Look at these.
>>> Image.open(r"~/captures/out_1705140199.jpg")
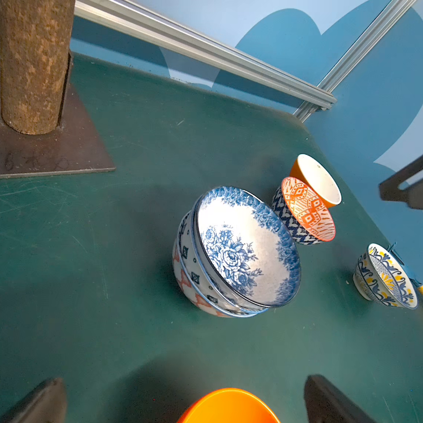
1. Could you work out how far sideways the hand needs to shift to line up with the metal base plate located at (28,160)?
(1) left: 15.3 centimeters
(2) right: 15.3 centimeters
1
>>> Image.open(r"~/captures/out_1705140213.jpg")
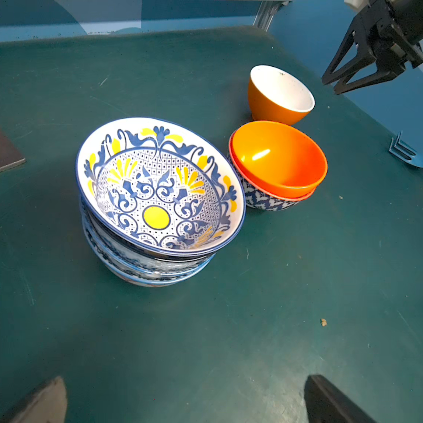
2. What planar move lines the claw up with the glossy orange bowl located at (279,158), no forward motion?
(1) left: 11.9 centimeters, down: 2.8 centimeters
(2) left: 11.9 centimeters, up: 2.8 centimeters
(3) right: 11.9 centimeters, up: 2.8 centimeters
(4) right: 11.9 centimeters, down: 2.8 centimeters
3
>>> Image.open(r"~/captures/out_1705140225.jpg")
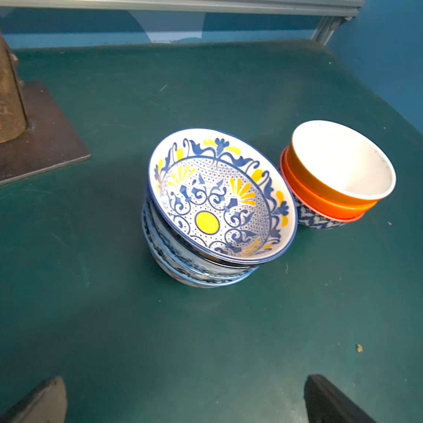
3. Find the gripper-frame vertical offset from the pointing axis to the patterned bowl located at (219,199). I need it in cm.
Up: 1.2 centimeters
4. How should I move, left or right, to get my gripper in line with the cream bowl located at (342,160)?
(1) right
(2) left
1
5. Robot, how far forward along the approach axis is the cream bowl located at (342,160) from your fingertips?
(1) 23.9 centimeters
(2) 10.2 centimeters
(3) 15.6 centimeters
1
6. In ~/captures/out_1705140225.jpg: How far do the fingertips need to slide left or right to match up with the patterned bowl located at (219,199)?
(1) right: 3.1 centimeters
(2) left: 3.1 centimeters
1
